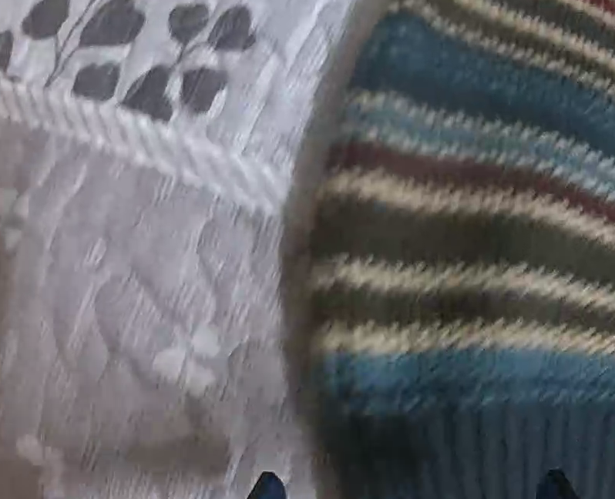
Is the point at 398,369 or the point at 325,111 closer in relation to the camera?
the point at 398,369

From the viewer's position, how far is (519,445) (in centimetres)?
13.4

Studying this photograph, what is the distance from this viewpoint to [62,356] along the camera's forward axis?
0.472ft

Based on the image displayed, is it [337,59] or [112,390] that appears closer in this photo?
[112,390]

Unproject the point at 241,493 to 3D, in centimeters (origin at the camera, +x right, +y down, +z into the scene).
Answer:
(-2.4, 7.6, 13.7)

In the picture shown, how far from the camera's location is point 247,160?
15.9 cm

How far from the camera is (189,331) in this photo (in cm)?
14.8

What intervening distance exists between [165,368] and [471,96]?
0.138m

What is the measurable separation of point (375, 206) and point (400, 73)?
0.050 meters

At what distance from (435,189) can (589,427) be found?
100mm

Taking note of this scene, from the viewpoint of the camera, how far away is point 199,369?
146 mm

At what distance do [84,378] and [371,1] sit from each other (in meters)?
0.170

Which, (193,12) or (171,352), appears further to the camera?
(193,12)

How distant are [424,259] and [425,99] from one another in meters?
0.057

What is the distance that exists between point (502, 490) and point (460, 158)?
4.45 inches

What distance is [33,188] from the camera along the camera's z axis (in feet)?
0.509

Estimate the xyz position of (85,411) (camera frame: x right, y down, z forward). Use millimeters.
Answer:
(-76, 48, 140)

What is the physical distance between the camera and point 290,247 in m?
0.154

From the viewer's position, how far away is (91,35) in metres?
0.166

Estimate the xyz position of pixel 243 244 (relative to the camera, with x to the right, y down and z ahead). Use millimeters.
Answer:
(-21, -2, 154)

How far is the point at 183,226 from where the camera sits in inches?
6.11
